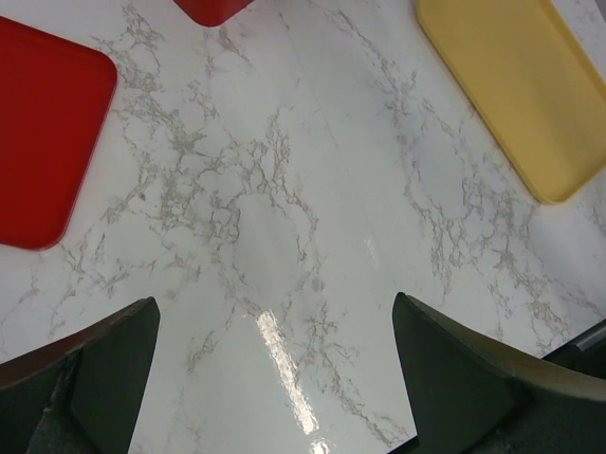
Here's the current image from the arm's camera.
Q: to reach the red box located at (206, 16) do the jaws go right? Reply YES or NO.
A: NO
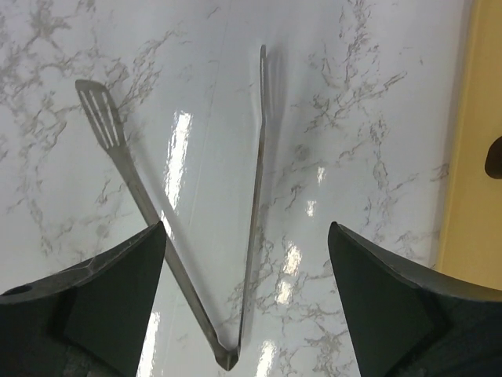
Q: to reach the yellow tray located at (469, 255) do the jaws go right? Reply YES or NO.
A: YES
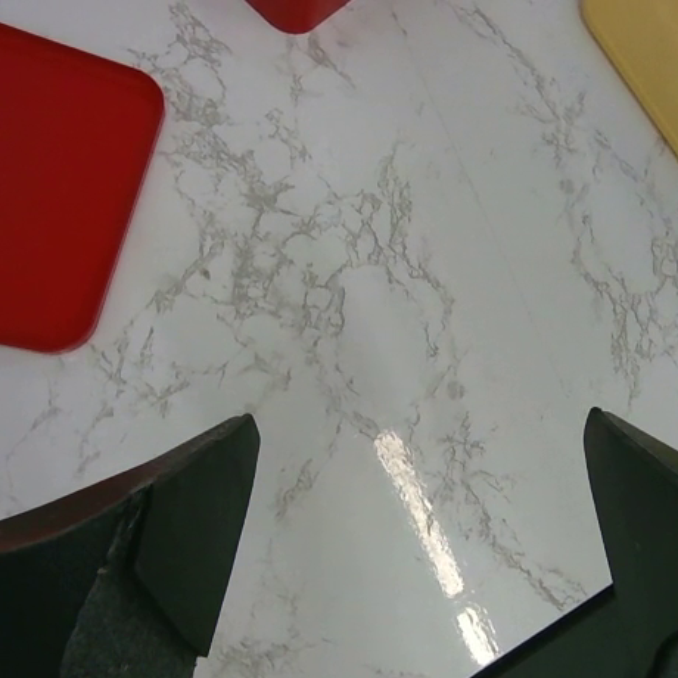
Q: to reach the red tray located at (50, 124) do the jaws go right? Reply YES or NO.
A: NO
